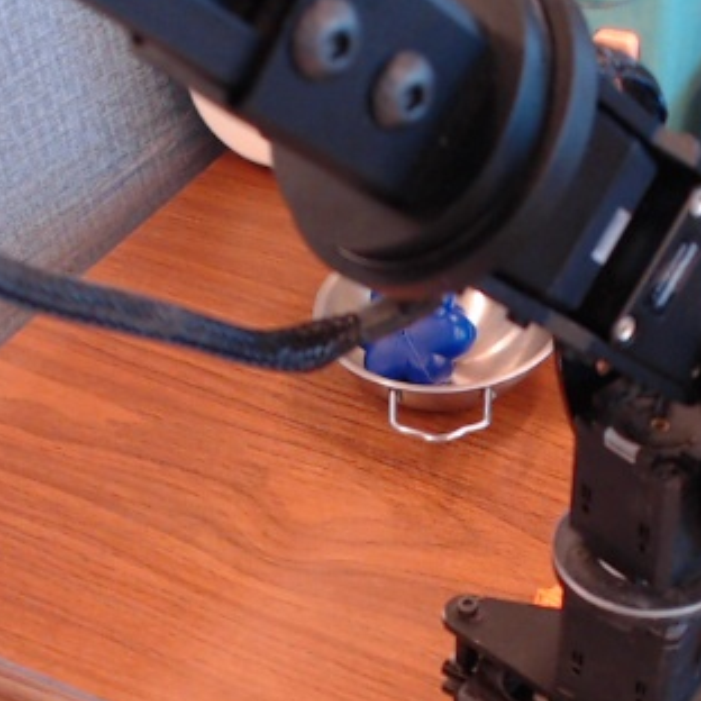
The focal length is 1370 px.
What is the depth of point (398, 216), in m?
0.17
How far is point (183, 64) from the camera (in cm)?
15.0
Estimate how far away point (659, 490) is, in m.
0.26
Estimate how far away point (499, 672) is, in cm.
33.6
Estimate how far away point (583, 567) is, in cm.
28.2
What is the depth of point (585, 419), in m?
0.27
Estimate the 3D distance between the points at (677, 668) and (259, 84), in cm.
17.7
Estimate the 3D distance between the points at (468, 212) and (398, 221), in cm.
0.9
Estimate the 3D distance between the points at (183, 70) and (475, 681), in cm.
21.0
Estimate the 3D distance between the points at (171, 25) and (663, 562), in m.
0.16
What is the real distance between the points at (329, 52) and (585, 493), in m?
0.14
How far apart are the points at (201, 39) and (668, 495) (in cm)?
13.9
